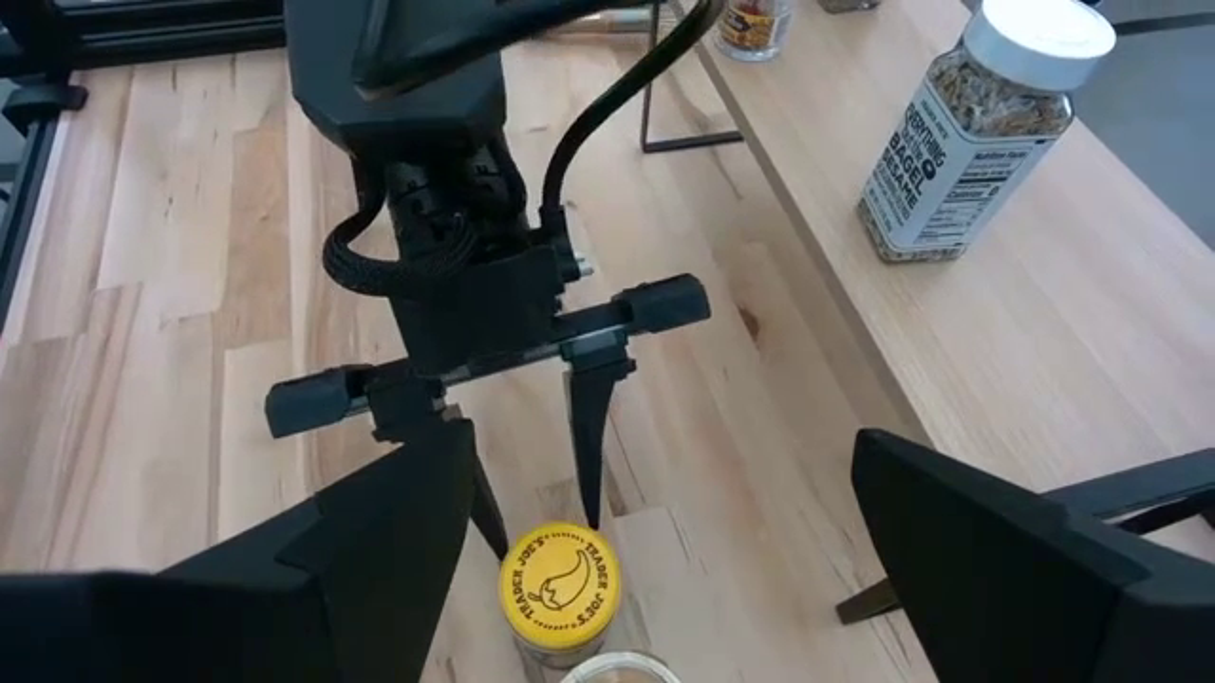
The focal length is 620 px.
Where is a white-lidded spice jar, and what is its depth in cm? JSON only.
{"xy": [990, 114], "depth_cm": 22.1}
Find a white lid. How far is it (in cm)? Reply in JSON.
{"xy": [1039, 40], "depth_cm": 20.2}
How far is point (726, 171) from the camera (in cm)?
53.2
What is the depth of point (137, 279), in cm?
44.1
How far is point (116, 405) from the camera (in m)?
0.39
